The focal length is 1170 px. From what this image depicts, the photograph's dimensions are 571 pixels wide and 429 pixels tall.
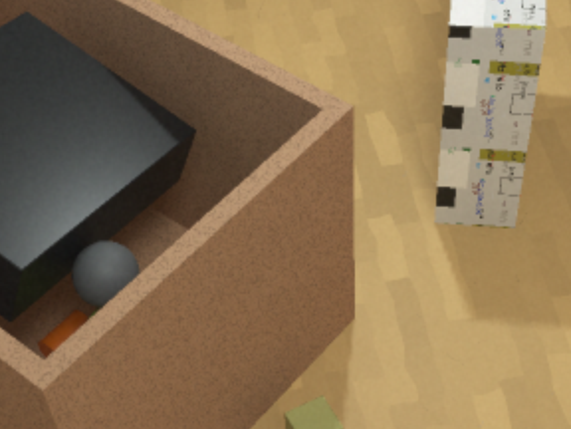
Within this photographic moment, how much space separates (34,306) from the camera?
90.3cm

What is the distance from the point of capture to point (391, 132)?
1014 mm

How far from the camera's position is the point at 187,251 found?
65.0 cm

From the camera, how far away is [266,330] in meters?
0.77

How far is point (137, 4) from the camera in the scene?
79.5 cm

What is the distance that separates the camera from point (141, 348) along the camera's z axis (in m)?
0.65

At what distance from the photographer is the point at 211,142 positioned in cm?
83.5

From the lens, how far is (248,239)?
2.272 feet

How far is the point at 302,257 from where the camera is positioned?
0.76 m
